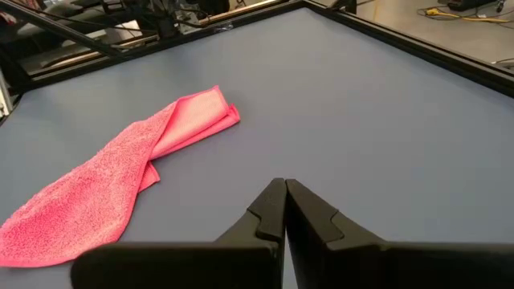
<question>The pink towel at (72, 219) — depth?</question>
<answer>~0.280 meters</answer>
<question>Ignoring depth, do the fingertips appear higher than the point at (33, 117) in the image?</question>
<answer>no</answer>
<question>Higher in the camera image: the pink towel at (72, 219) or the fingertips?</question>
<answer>the fingertips</answer>
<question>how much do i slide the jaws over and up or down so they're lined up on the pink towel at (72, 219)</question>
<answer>left 0.215 meters / down 0.118 meters</answer>
